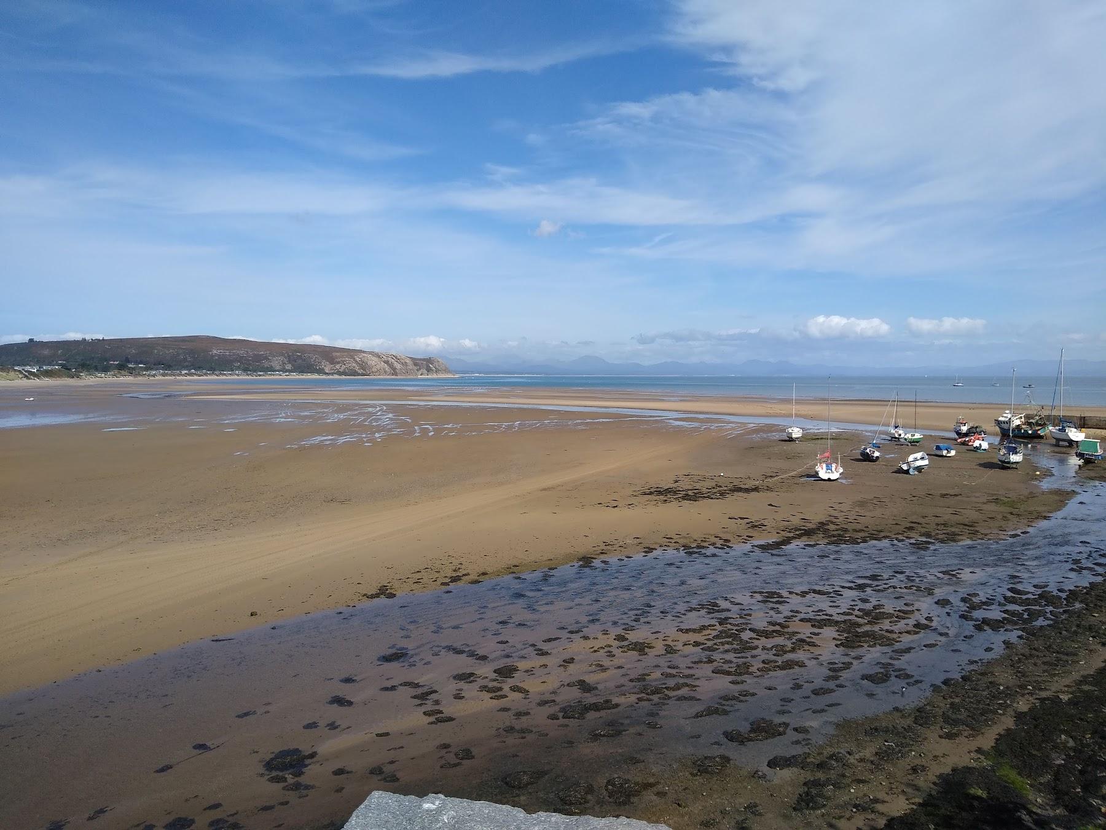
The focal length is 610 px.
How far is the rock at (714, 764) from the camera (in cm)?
547.3
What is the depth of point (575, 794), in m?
5.008
